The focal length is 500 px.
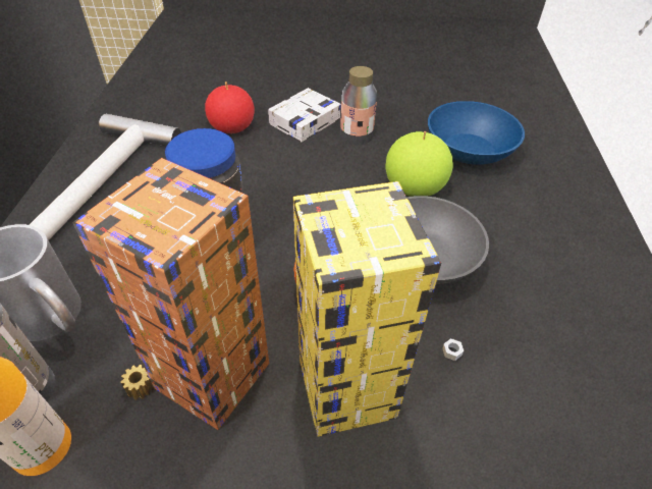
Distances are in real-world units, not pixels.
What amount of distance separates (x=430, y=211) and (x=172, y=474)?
372 millimetres

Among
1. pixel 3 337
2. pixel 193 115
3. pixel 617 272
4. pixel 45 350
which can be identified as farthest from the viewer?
pixel 193 115

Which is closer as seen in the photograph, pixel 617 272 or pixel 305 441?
pixel 305 441

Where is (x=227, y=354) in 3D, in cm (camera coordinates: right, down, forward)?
(-7.3, 8.2, 37.0)

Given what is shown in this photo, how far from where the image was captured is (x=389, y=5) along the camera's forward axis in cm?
98.9

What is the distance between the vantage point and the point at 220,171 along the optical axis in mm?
453

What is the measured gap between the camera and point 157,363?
1.245 feet

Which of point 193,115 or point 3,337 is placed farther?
point 193,115

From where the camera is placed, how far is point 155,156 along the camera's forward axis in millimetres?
665

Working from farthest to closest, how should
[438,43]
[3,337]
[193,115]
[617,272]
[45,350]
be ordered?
[438,43] → [193,115] → [617,272] → [45,350] → [3,337]

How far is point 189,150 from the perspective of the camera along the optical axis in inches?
17.99

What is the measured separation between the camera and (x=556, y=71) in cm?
84.6

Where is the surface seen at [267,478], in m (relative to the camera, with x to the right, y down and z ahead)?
(-0.046, 0.182, 0.386)

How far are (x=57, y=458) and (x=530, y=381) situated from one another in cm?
40.1

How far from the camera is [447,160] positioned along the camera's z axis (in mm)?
574

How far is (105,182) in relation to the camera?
0.626 metres

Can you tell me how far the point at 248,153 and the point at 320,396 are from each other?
40.6 cm

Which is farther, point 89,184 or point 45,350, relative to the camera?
point 89,184

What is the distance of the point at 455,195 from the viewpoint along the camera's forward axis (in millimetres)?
621

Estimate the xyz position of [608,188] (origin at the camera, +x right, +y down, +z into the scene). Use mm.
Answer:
(362, -71, 635)

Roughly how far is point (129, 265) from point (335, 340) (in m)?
0.129

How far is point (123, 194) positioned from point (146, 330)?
0.098 metres

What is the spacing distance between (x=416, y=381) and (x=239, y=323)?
6.95 inches
